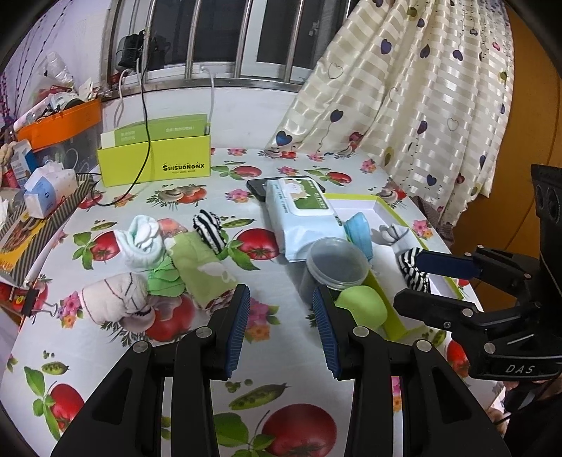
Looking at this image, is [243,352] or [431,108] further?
[431,108]

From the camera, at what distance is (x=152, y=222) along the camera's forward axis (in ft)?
0.712

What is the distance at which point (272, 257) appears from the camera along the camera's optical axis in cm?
29.6

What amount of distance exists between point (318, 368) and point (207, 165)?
42.8cm

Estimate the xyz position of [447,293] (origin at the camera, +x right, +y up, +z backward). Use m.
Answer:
(0.269, -0.091, -0.260)

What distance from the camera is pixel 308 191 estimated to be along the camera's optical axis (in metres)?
0.314

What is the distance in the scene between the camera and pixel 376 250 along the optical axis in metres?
0.300

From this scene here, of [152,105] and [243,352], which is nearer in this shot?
[243,352]

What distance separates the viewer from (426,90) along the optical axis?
432mm

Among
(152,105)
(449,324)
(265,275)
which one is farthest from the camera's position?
(152,105)

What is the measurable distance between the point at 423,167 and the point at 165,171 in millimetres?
894

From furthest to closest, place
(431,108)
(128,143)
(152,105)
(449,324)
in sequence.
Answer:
1. (431,108)
2. (152,105)
3. (128,143)
4. (449,324)

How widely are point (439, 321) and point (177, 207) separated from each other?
38.5 cm

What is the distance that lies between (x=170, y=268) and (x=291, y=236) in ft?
0.508

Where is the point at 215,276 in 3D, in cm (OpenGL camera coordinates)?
(-6.7, -4.2, -21.5)

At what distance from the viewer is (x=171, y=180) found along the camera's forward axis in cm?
42.2

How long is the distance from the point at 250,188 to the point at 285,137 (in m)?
0.257

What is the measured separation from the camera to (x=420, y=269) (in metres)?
0.156

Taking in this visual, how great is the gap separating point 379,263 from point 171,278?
27.9 centimetres

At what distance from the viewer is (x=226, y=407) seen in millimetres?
143

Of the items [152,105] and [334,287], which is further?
[152,105]

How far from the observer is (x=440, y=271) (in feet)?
0.464

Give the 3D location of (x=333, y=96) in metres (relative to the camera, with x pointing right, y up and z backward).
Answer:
(0.150, 0.384, -0.492)
